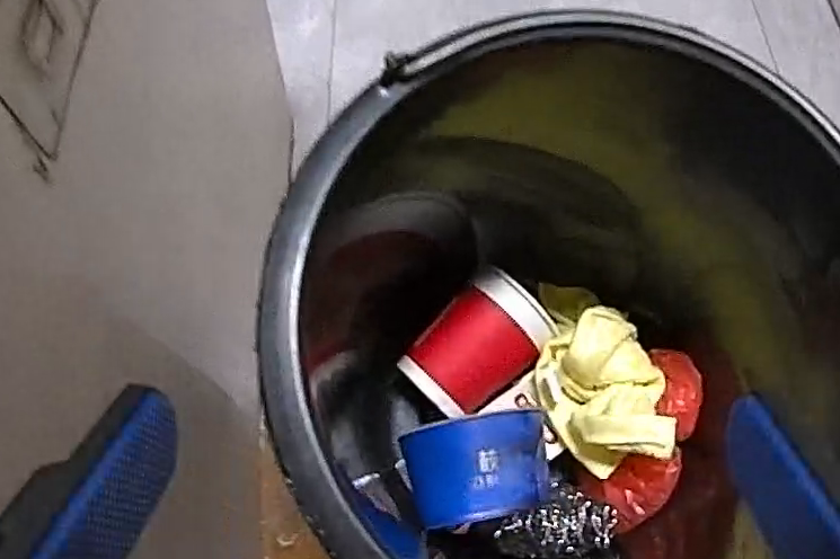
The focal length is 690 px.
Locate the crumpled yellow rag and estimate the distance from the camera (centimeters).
(608, 384), 38 cm
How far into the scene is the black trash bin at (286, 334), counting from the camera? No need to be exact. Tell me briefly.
Estimated at 21 cm.
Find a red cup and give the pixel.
(475, 345)
